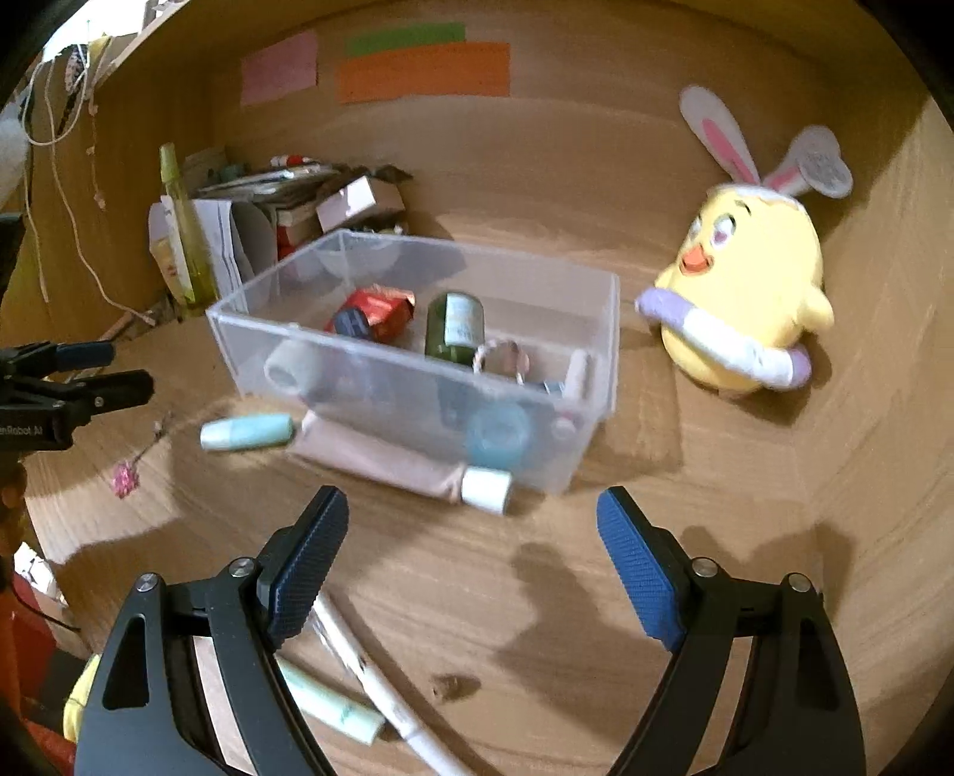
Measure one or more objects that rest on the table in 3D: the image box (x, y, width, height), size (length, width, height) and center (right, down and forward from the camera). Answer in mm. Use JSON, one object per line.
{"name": "pink tube", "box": [288, 412, 224, 102], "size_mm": [137, 26, 21], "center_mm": [-49, 43, 200]}

